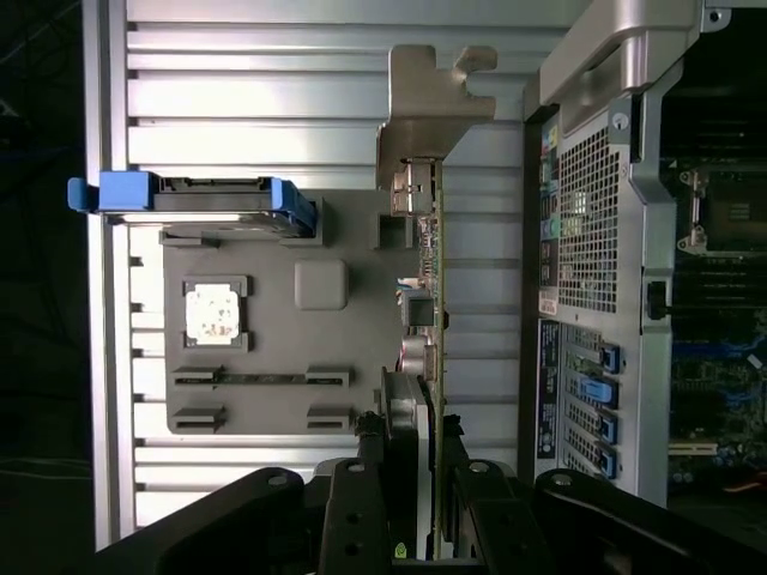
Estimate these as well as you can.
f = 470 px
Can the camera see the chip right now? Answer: Yes
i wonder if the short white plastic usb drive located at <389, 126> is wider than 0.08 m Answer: I can't spot any short white plastic usb drive.
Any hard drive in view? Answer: Yes
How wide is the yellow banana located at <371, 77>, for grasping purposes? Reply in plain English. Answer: I can't find the yellow banana in this picture.
